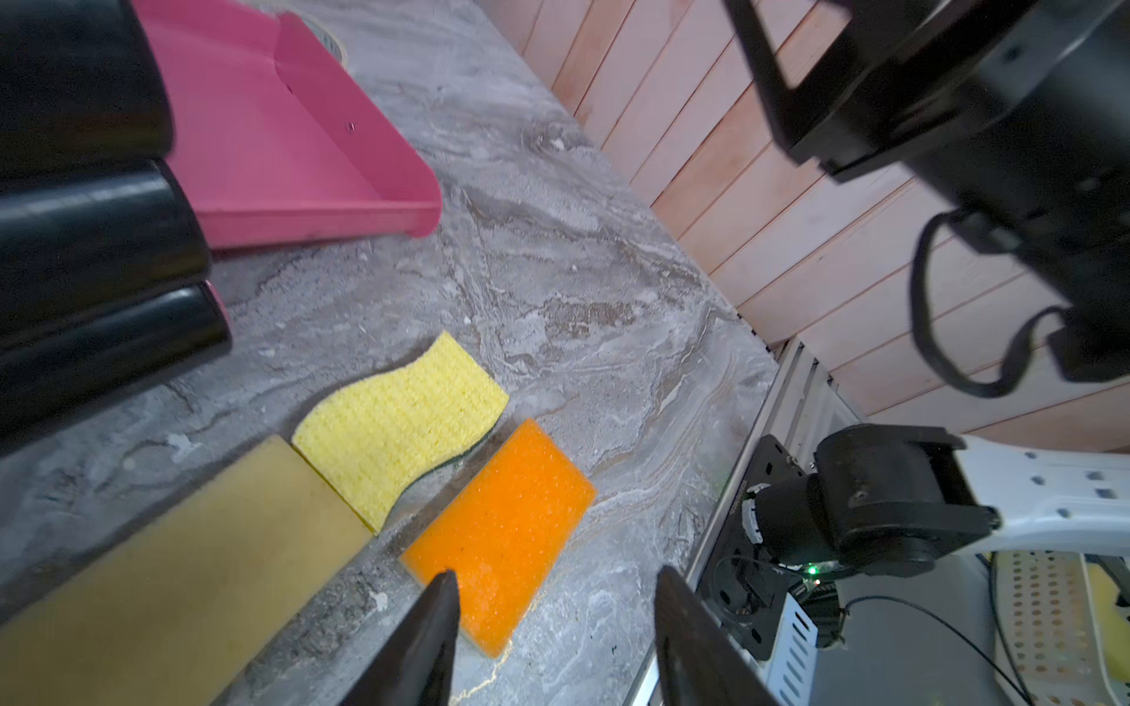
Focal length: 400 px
estimated 3D distance, the tan board located at 171,549 to the orange sponge located at 502,526: 0.147 meters
the wavy yellow sponge located at 398,422 width: 0.064 meters
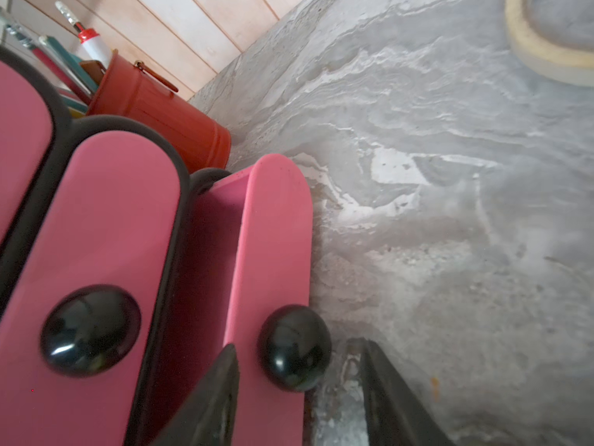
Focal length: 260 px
estimated 3D distance, the black knob located at 293,355 to the bottom drawer located at 270,242: 0.049 meters
the black knob located at 293,355 width: 0.030 meters
